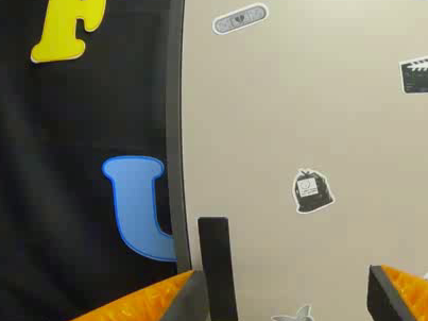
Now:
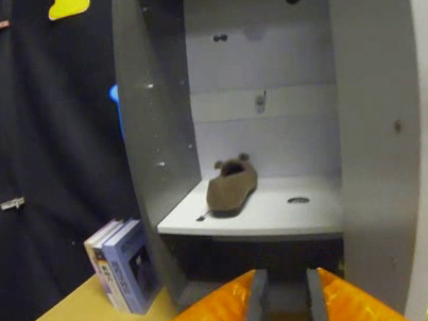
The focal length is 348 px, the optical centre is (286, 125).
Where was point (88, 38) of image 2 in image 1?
[78, 90]
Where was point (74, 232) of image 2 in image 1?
[48, 317]
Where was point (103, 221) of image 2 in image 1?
[83, 301]
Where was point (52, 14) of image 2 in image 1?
[35, 54]
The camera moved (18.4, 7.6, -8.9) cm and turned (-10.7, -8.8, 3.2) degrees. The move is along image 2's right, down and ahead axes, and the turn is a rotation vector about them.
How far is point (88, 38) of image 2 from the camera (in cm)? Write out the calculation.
Match in image 1: (78, 90)
Lens distortion: too large to triangulate
Depth by eye: about 91.2 cm
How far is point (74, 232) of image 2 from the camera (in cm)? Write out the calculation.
Match in image 1: (48, 317)
Lens distortion: too large to triangulate
Depth by eye: about 97.4 cm
